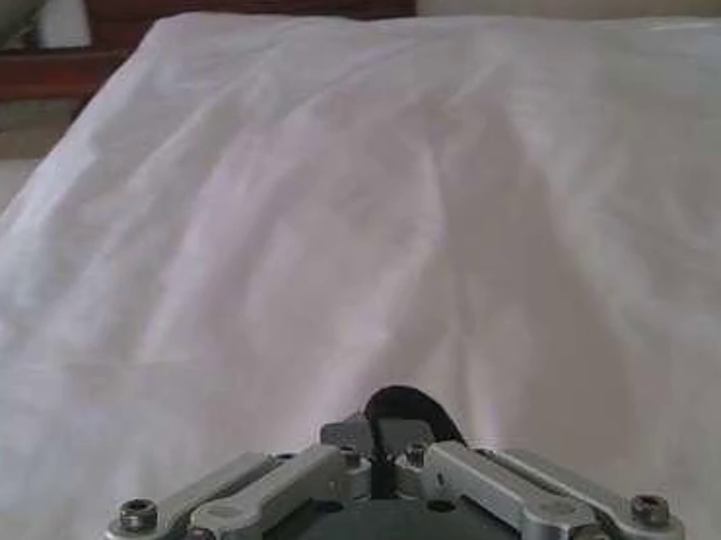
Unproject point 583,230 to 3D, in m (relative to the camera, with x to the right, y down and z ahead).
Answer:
(0.177, -0.032, 0.613)

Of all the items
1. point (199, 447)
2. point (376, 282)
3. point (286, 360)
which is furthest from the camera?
point (376, 282)

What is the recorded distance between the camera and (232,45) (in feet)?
3.497

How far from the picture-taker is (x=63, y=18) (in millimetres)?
2959

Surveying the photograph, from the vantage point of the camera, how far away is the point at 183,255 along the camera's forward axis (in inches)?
23.74

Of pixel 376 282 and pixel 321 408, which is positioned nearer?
pixel 321 408

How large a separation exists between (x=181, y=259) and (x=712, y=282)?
15.43 inches

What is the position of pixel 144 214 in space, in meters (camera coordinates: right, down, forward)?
(-0.191, -0.049, 0.668)

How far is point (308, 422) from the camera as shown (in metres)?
0.435

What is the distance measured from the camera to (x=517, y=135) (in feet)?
2.549

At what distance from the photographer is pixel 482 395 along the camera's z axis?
44.6 centimetres

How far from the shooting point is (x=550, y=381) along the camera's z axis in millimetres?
459

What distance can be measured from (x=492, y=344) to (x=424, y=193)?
0.205 meters

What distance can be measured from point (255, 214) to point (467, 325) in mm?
231

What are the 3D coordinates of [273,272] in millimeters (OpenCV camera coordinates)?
(-65, 2, 568)

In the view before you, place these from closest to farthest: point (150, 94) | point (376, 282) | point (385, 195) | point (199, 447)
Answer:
point (199, 447) → point (376, 282) → point (385, 195) → point (150, 94)

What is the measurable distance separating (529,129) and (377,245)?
0.935 feet

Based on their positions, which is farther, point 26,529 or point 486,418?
point 486,418

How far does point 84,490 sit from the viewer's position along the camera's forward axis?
0.397 meters

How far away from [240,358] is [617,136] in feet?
1.528

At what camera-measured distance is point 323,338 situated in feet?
1.631

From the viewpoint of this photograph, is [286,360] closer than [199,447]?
No

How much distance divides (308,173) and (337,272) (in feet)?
0.559
